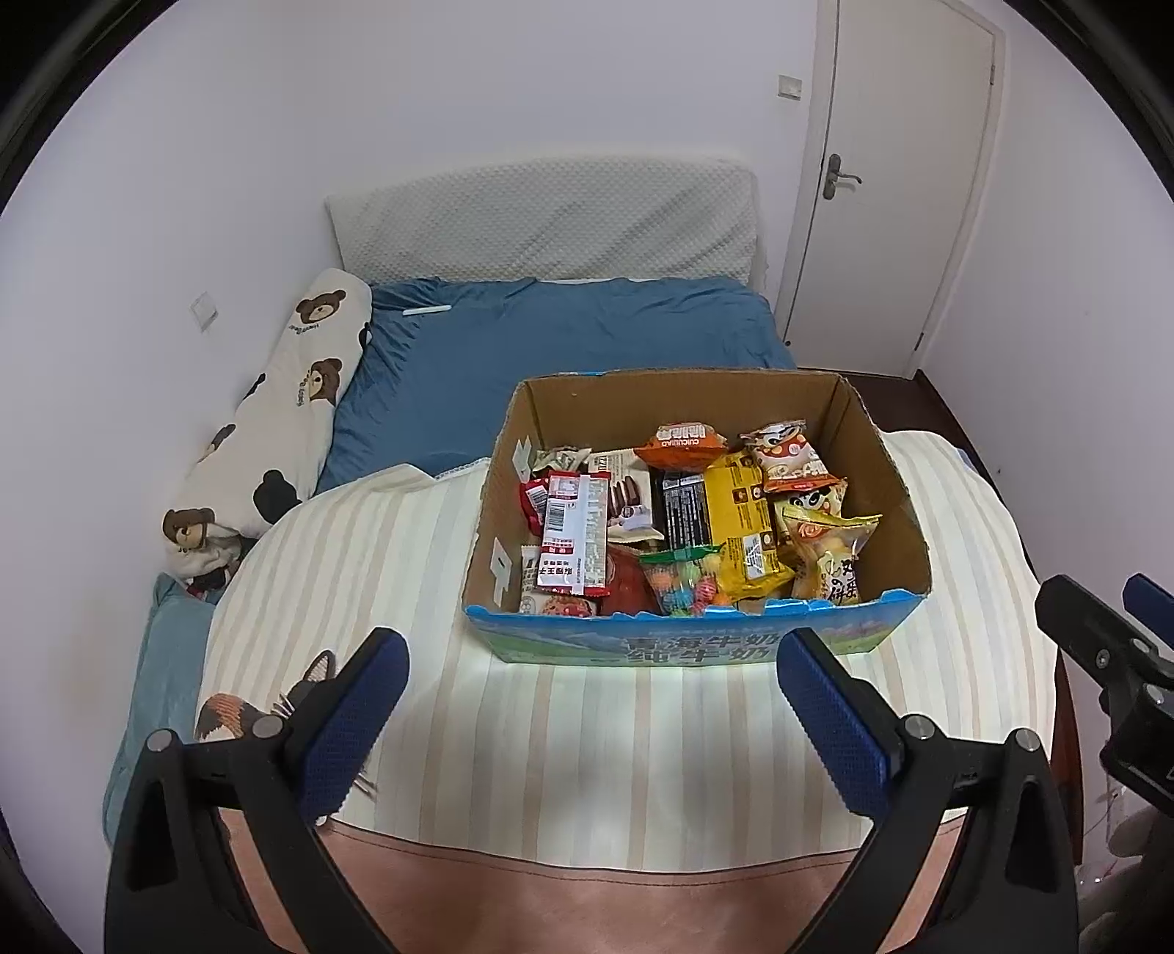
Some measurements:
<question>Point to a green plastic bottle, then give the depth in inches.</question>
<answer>not in view</answer>
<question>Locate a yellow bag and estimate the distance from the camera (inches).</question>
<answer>(745, 525), 14.0 inches</answer>
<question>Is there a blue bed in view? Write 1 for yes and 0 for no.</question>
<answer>1</answer>
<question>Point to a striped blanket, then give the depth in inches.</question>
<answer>(646, 742), 11.6 inches</answer>
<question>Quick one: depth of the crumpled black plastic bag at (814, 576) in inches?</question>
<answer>not found</answer>
